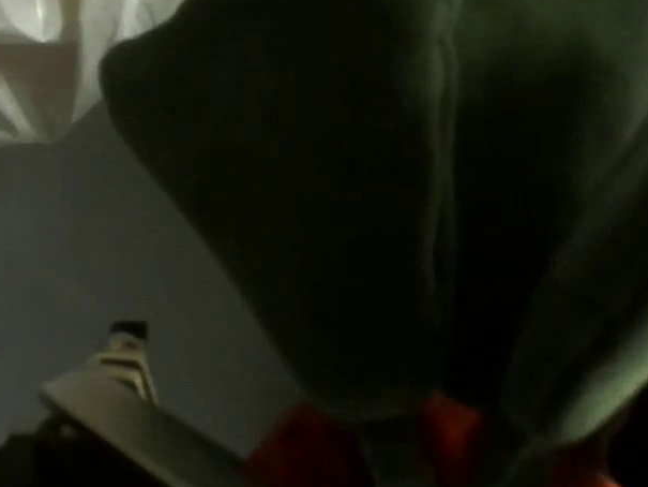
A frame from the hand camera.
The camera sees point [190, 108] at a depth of 13 centimeters.
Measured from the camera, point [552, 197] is 12 centimeters away.
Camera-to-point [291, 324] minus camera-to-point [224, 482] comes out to 4 centimeters.
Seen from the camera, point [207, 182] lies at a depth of 13 centimeters.
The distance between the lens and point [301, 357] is 13 centimeters.
